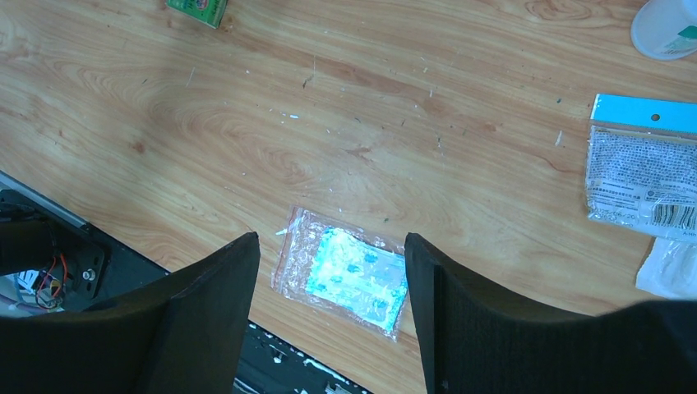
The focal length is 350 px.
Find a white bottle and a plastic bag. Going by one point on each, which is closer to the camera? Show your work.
White bottle: pixel (664, 25), depth: about 22.1 cm
Plastic bag: pixel (339, 272), depth: about 32.6 cm
Depths: 22.1 < 32.6
Closer to the camera: white bottle
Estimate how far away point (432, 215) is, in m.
0.303
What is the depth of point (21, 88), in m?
0.459
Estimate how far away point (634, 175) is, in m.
0.244
